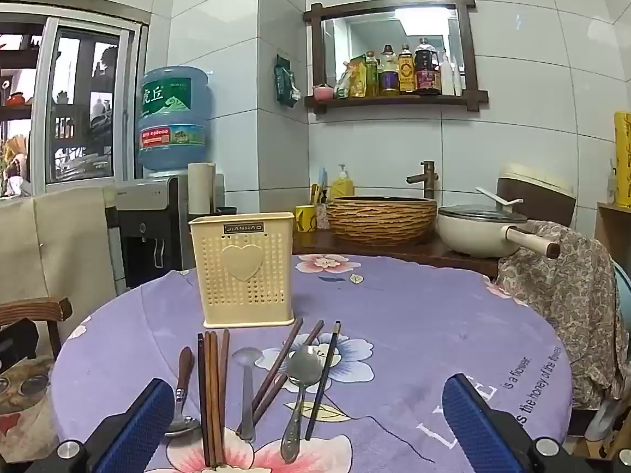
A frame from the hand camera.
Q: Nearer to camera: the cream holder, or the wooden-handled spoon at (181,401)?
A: the wooden-handled spoon
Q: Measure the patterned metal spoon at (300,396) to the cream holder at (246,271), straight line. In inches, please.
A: roughly 7.9 inches
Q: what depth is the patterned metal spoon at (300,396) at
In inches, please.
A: roughly 12.3 inches
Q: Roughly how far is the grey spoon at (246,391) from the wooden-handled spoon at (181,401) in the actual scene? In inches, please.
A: roughly 2.6 inches
